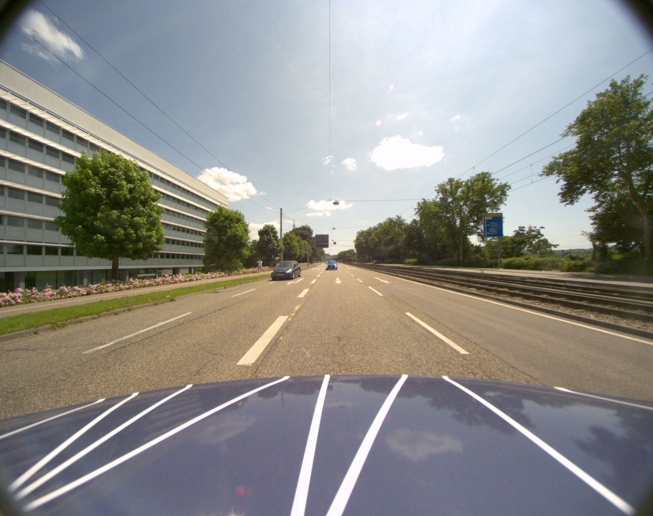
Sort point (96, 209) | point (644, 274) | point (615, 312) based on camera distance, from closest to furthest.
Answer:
1. point (615, 312)
2. point (96, 209)
3. point (644, 274)

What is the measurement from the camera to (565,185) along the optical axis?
19.6 metres

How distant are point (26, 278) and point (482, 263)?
62.6m

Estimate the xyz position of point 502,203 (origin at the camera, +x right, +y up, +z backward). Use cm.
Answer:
(3069, 995, -4036)

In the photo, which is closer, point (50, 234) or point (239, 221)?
point (239, 221)

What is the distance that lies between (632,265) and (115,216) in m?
36.9

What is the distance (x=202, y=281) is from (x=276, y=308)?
1444 cm

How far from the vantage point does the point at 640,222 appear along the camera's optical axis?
66.5ft

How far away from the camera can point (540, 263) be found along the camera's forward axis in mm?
26397

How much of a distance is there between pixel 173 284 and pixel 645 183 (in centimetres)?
3668

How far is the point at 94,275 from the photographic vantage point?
1524 inches

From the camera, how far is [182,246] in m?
58.1

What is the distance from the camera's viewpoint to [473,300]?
877 cm

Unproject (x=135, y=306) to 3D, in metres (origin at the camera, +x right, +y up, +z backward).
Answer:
(-7.11, -1.69, -8.47)

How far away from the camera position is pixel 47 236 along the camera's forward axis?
101 ft

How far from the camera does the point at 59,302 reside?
10.0 m

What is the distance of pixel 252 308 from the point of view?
26.6ft

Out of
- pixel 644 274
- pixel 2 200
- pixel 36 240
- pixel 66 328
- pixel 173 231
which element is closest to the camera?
pixel 66 328

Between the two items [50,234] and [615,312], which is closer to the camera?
[615,312]

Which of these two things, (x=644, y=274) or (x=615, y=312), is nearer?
(x=615, y=312)

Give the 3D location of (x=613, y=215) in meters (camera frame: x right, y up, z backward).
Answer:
(26.26, 4.13, -21.07)

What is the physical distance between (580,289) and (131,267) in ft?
194

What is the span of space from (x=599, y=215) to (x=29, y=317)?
39814 mm
